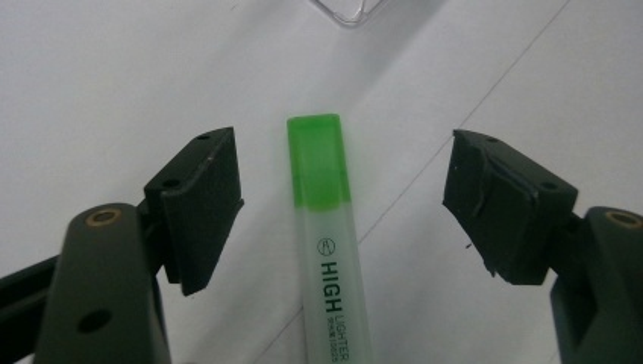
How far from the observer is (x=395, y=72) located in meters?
0.16

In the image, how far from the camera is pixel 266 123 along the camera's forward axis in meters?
0.15

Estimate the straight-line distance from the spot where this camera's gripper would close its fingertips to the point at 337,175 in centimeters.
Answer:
2.9

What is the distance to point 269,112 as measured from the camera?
155 millimetres

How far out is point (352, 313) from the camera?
0.13 metres

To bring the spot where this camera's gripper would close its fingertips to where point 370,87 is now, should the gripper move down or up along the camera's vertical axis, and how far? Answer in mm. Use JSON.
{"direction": "up", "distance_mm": 41}

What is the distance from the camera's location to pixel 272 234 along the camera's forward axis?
5.71 inches

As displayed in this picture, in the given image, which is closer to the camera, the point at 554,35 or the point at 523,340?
the point at 523,340

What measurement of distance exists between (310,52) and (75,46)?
0.11 meters

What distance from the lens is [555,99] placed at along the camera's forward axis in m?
0.16

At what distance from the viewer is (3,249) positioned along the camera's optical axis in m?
0.14

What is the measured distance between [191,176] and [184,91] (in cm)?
9.3

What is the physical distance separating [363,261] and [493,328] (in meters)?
0.06

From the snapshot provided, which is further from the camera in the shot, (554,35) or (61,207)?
(554,35)

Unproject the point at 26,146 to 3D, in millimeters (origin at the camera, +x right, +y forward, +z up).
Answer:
(-134, 148, 16)

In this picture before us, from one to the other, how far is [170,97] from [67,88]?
49 millimetres

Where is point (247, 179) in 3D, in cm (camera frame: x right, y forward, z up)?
(-3.3, 14.9, 0.1)

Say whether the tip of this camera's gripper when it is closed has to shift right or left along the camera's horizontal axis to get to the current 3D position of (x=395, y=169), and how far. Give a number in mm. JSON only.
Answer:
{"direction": "right", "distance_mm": 29}

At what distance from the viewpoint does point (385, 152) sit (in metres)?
0.15

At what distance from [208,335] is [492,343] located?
120mm

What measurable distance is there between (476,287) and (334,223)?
7.0 centimetres

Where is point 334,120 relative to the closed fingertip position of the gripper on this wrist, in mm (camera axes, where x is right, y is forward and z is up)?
(1, 33, 22)

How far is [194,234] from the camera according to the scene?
0.259 ft

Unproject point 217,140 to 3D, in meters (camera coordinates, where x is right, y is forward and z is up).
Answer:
(-0.031, 0.097, 0.012)
